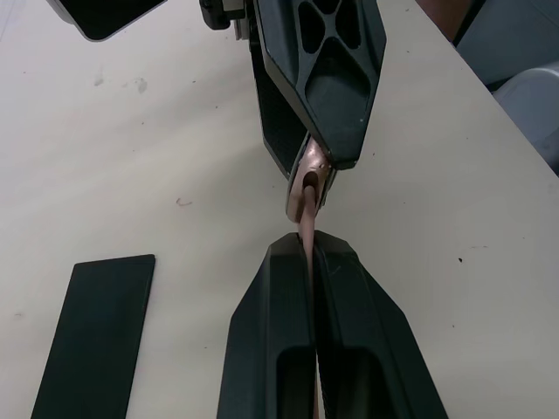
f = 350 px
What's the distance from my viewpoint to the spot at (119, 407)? approx. 15.6 cm
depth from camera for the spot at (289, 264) approx. 7.4 cm
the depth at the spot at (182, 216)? approx. 20.2 cm
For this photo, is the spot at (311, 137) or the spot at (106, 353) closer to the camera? the spot at (311, 137)
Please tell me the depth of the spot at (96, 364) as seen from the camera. approx. 17.1 cm
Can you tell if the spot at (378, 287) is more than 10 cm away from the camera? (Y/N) N
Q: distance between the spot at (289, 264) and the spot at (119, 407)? approx. 13.7 cm
